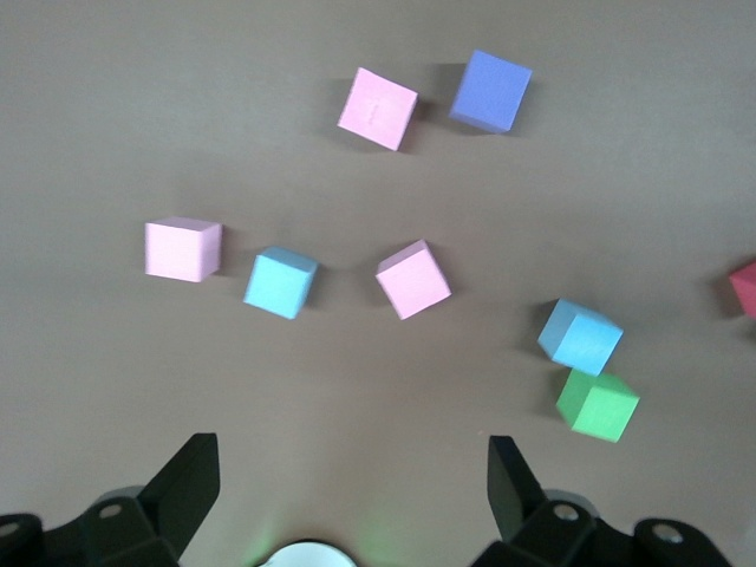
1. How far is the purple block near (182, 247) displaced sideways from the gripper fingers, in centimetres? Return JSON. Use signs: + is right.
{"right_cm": -21.4}
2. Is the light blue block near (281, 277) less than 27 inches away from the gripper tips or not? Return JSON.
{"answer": true}
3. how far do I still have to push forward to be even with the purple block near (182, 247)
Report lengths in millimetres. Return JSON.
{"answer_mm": 356}
